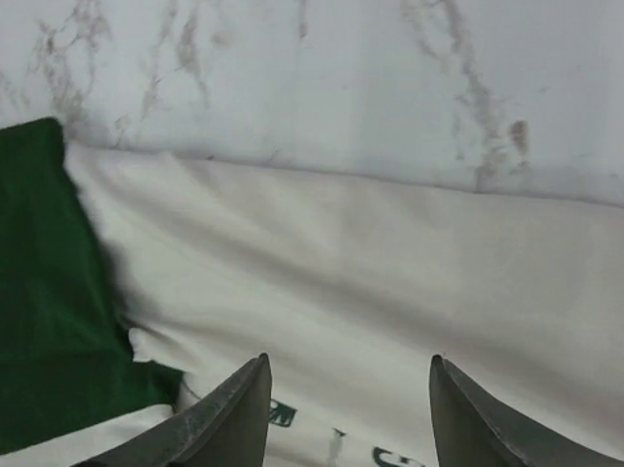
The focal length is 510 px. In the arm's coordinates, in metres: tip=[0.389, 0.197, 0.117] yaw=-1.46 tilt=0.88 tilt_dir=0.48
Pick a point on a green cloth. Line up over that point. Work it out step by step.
Green cloth: at (38, 367)
Where the gripper would land: (435, 330)
Offset right in the picture ~ -0.265 m
Offset up in the picture ~ -0.034 m
Picture right, in the arm's axes = (cos(yaw), sin(yaw)) = (cos(-1.46), sin(-1.46)) = (0.111, -0.994)
Picture up, in the arm's axes = (-sin(yaw), cos(yaw)) = (0.994, 0.111)
Move = offset right * picture right + offset up * picture up = -0.265 * (0.111, -0.994) + (-0.034) * (0.994, 0.111) = (-0.063, 0.260) m
Goal = tip + move = (0.389, 0.197) + (-0.063, 0.260) = (0.326, 0.457) m
Distance to move = sqrt((-0.063)**2 + 0.260**2) = 0.268 m
Lined up before moving (within 0.02 m)? 0.268 >= 0.02, so no
